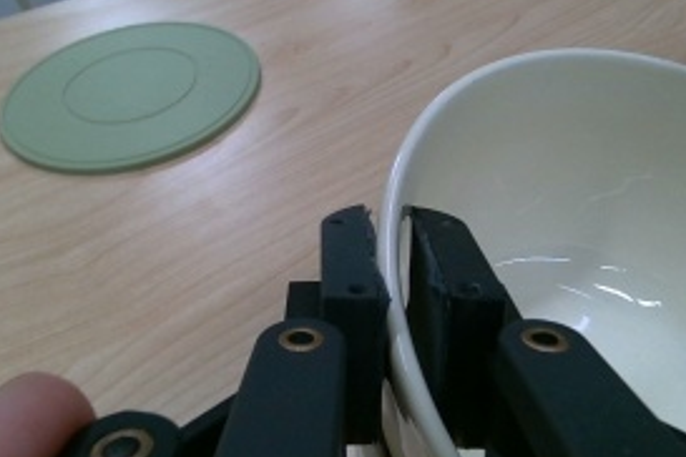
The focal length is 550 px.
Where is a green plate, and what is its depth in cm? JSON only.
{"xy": [147, 86], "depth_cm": 33.8}
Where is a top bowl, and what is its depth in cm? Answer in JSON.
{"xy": [664, 204], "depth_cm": 18.0}
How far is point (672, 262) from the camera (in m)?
0.18
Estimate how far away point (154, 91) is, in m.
0.33
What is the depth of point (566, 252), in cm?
18.6
